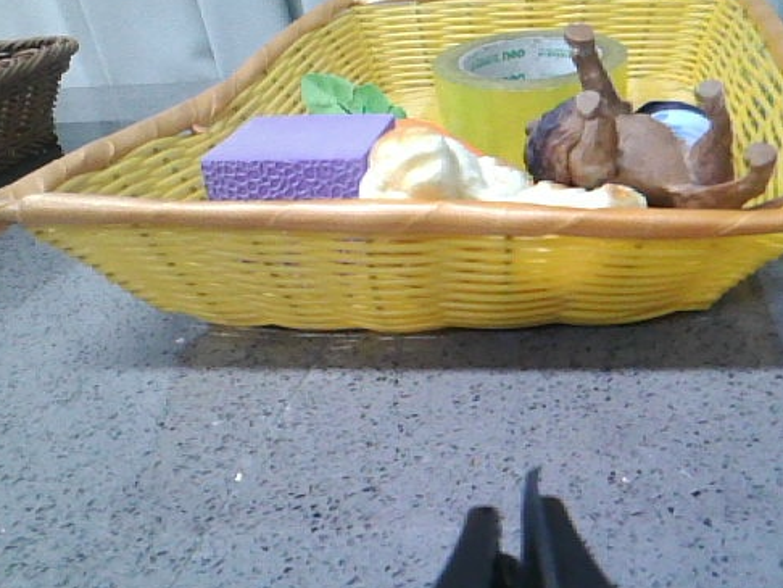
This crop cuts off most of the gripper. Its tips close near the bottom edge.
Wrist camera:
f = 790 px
> Identify the one nearer the gripper fingertips: the green leaf or the yellow basket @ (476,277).
yellow basket
> Identify the one nearer the gripper fingertips: the tape or the purple sponge.
purple sponge
> Along the approach direction, how far must the gripper still advance to reach the brown toy animal? (Unit: millimetres)
190
